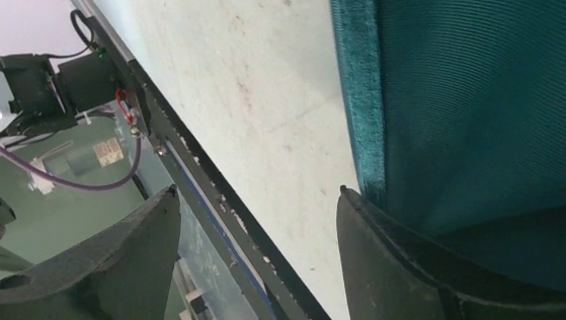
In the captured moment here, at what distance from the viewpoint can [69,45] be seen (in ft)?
2.57

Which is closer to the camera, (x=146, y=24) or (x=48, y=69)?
(x=146, y=24)

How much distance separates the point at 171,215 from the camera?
0.13 metres

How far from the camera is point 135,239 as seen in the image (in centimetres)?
9.5

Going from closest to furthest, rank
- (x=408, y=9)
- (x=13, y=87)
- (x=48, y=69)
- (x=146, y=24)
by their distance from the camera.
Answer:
1. (x=408, y=9)
2. (x=146, y=24)
3. (x=13, y=87)
4. (x=48, y=69)

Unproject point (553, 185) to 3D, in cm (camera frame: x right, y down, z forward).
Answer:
(5.3, 0.5, 8.8)

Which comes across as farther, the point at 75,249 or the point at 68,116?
the point at 68,116

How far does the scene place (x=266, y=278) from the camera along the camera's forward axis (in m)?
0.32

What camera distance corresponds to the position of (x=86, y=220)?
3.505ft

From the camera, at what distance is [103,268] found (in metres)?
0.08

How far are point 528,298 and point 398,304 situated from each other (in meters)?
0.03

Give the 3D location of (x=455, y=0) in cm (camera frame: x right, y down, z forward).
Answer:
(3.4, -3.2, 8.7)

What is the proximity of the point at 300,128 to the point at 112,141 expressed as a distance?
807mm

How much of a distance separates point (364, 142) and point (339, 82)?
21 mm

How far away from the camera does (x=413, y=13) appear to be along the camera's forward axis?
0.318 feet

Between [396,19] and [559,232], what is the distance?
5.7 cm

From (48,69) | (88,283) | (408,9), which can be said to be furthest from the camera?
(48,69)

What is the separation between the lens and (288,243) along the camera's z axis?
0.828 ft

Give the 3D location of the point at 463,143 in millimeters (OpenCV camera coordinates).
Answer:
(41, -4, 102)

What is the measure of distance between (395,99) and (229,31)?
10.6cm

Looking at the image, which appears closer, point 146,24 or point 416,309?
point 416,309

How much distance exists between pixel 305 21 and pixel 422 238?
77 mm

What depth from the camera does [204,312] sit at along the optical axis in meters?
0.82
